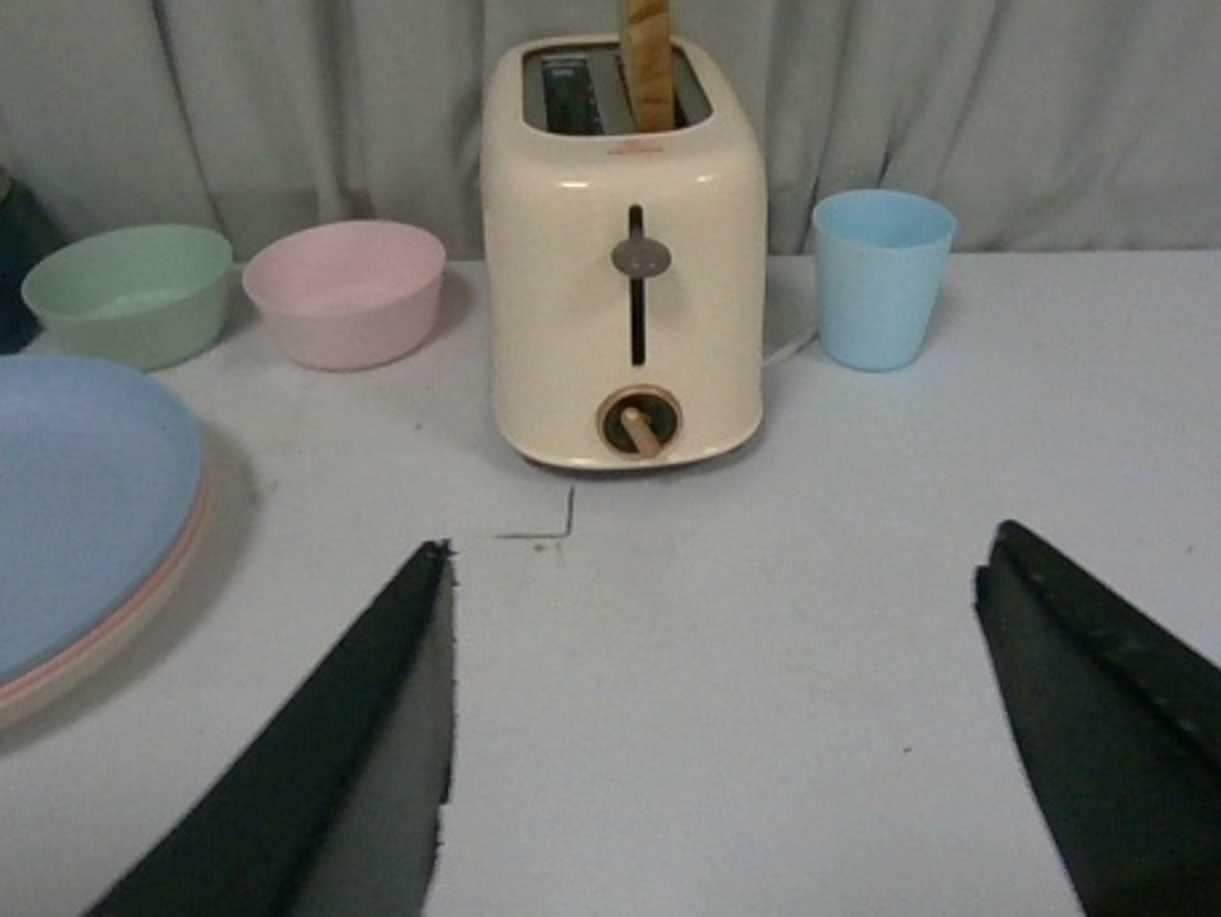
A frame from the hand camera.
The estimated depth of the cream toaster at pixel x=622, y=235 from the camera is 0.44 meters.
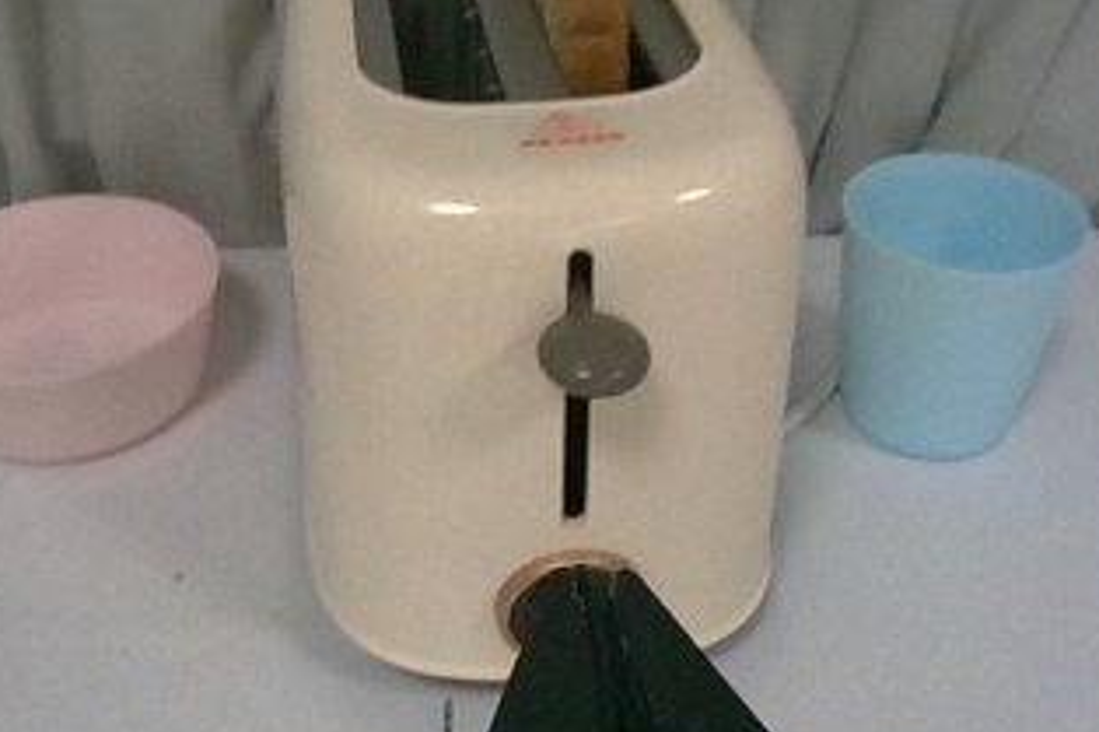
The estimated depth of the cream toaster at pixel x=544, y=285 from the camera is 0.31 meters.
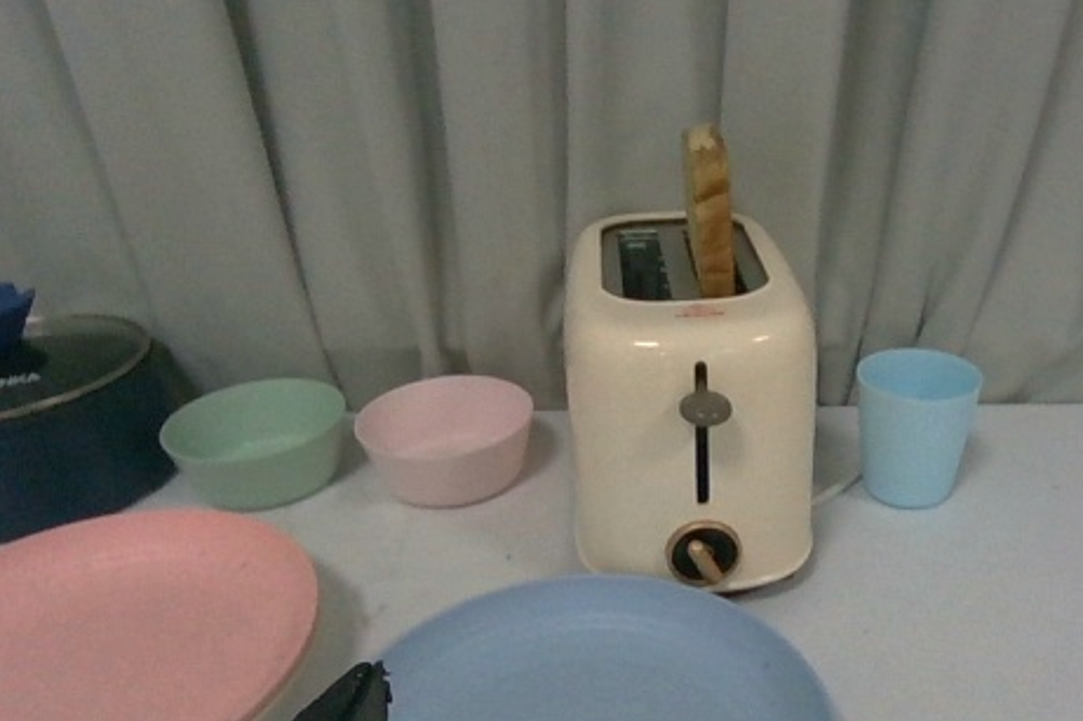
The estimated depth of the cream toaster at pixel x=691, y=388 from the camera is 0.45 meters.
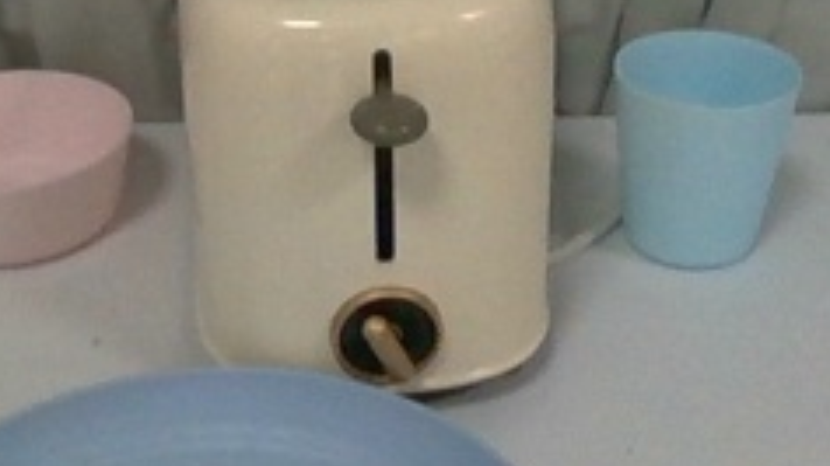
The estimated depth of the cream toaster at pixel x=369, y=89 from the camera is 0.45 meters.
